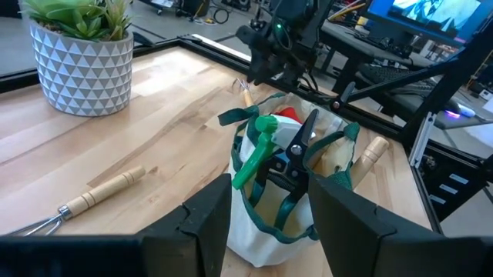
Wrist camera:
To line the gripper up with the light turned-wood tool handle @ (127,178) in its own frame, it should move 161 millimeters to the left and 94 millimeters down.
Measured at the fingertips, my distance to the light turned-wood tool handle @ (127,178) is 257 millimeters.
